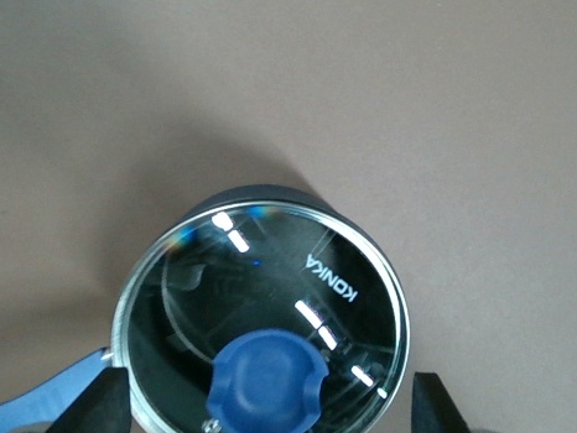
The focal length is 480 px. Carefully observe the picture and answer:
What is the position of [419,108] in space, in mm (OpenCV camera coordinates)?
(93, -77, 338)

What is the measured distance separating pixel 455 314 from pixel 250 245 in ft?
0.606

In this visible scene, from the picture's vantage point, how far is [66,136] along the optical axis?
1.067ft

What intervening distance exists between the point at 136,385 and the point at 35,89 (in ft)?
0.660

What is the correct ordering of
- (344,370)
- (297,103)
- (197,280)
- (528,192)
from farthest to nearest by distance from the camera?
(528,192) → (297,103) → (197,280) → (344,370)

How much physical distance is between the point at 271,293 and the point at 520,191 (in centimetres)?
20.5

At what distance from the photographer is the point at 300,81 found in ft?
1.077

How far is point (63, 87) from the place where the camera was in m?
0.319

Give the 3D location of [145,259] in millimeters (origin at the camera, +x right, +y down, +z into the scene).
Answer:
(-77, 23, 260)

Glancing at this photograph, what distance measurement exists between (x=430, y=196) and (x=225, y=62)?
0.569 ft

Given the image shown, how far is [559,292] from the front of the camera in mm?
376

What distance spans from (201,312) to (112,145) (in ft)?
0.421

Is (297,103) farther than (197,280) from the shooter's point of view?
Yes

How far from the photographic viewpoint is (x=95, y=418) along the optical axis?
12.7 cm

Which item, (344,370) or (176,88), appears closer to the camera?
(344,370)

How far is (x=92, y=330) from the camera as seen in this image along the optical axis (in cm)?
35.4

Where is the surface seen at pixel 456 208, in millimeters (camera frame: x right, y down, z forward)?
(126, -6, 355)

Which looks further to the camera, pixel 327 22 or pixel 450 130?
pixel 450 130

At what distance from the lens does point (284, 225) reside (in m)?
0.284

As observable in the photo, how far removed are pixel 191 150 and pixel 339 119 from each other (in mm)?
105

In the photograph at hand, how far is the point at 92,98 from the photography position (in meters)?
0.321

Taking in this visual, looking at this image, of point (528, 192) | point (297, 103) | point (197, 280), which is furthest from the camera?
point (528, 192)

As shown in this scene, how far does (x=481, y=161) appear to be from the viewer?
13.74 inches
